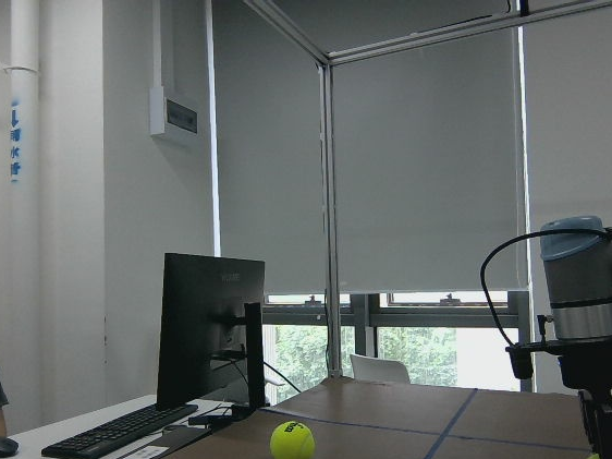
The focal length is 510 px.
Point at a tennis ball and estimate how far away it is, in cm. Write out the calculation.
Position in the image: (292, 444)
Endpoints: (270, 444), (314, 444)
Size in the image = 314 − 270 = 44 px
Physical size ≈ 6.6 cm
Distance from the camera = focal length × physical size / size in the image = 510 × 6.6 / 44 = 76.5 cm
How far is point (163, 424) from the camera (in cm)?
134.6
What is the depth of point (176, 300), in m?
1.030
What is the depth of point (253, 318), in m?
1.223
